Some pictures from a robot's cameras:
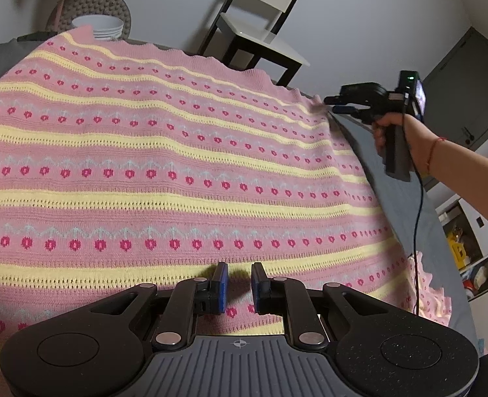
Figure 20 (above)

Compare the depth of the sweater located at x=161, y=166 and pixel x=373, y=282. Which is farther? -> That would be pixel x=373, y=282.
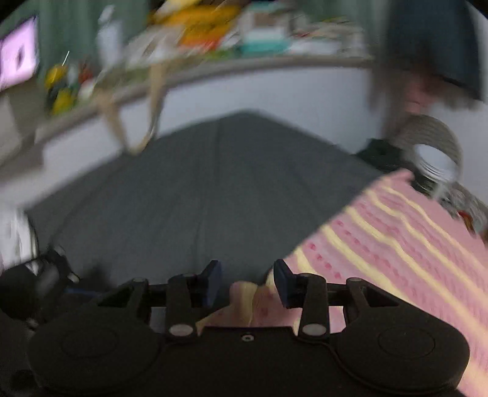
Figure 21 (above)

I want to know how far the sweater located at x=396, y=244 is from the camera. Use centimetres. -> 24.2 cm, roughly.
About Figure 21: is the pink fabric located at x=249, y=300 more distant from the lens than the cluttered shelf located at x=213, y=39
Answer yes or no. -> no
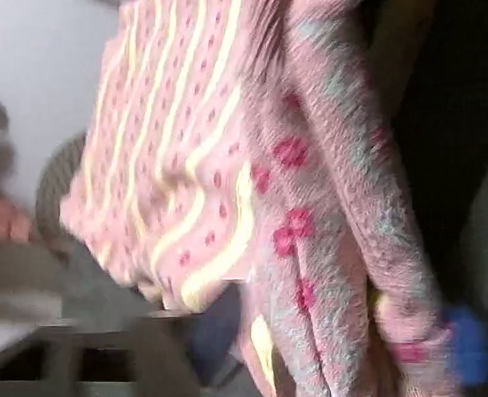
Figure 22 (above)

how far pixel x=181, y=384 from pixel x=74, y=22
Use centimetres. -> Close to 168.7 cm.
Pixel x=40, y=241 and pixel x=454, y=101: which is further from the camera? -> It would be pixel x=40, y=241.
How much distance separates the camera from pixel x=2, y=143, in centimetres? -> Somewhere near 151.2 cm.
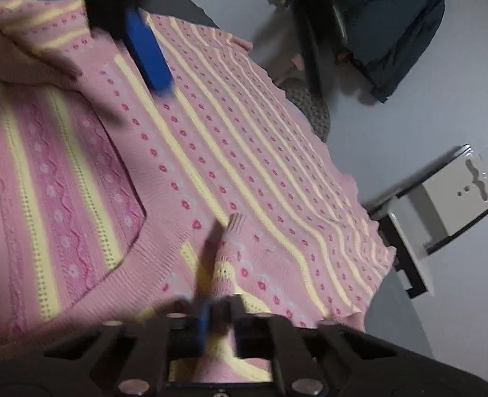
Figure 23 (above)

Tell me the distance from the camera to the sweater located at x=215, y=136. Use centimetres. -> 29.0 cm or so.
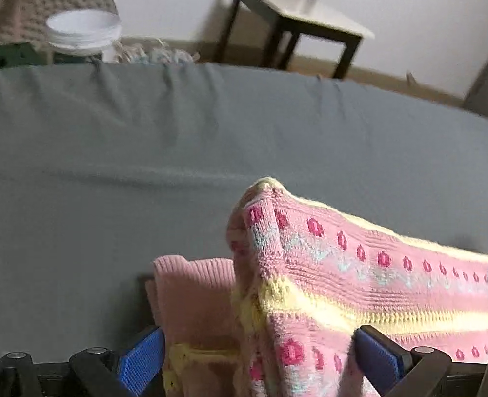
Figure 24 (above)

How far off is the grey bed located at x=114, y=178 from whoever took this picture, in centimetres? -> It's about 28.6 cm away.
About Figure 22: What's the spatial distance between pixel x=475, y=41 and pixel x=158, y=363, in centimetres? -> About 17.3 cm.
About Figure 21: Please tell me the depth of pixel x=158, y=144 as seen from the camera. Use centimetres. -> Somewhere near 48.7 cm.
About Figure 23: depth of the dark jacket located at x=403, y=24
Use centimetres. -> 99.6 cm from the camera.
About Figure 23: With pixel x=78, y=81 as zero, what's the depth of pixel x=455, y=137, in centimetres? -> My estimate is 103.2 cm.
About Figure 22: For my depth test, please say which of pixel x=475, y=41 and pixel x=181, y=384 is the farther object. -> The more distant is pixel x=475, y=41.
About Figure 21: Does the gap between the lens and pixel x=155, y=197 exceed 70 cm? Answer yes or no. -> no
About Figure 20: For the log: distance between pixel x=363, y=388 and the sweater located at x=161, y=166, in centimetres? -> About 18.1 cm, straight-line.
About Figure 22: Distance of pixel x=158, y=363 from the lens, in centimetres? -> 8.9 cm from the camera.
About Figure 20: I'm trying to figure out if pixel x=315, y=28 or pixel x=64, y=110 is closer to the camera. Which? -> That would be pixel x=64, y=110.
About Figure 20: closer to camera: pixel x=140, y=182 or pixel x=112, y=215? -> Pixel x=112, y=215 sits closer.
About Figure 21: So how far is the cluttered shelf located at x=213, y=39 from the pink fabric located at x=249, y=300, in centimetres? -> roughly 86.7 cm
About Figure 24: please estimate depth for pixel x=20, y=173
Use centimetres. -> That's 26.2 cm.
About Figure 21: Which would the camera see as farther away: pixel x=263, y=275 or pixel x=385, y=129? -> Pixel x=385, y=129 is further away.
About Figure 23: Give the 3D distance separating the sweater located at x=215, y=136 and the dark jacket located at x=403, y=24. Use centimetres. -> 123.4 cm or so.
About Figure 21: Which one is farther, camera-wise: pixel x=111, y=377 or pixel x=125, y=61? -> I think pixel x=125, y=61.
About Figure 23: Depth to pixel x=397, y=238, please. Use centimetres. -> Maybe 104.9 cm.
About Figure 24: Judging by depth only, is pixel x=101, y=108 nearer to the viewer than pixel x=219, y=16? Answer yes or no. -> yes
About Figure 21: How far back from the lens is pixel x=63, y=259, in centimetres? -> Roughly 15.8 cm.
